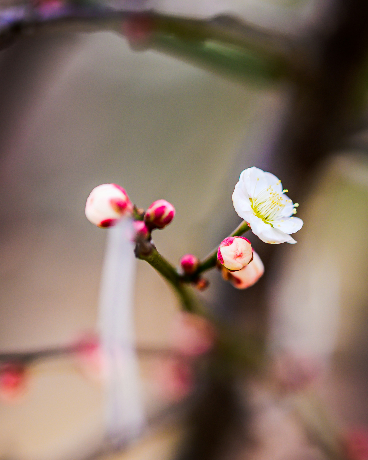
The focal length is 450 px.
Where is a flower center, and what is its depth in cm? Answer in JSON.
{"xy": [269, 204], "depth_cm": 12.8}
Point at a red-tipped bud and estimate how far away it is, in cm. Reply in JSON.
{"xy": [107, 205], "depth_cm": 11.1}
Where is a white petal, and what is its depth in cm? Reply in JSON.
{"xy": [267, 231], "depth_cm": 10.3}
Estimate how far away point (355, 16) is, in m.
0.188
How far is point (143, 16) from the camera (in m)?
0.173
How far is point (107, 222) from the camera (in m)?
0.113
